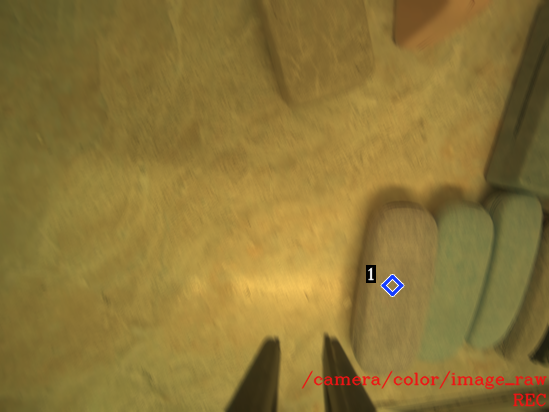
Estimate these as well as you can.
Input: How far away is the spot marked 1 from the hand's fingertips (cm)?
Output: 13.4
